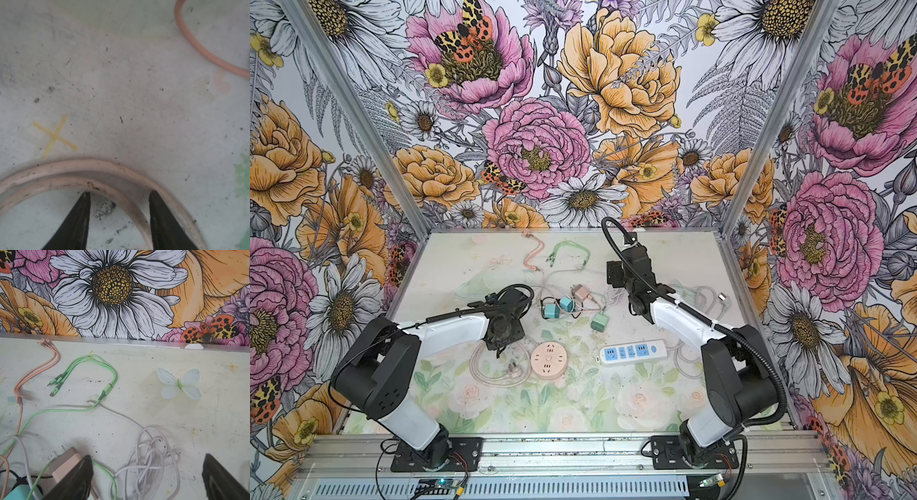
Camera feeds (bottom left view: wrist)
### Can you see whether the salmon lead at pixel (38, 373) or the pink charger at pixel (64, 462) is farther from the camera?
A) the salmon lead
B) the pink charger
A

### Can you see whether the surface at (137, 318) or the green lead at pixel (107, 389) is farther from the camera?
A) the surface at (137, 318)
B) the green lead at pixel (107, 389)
A

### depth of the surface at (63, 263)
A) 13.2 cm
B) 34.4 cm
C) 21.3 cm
B

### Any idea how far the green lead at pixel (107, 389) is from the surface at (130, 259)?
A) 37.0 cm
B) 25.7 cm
B

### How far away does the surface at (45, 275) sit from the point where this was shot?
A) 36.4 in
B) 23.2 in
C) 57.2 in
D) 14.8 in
D

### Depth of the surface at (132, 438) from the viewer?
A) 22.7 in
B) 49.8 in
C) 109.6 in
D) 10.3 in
D

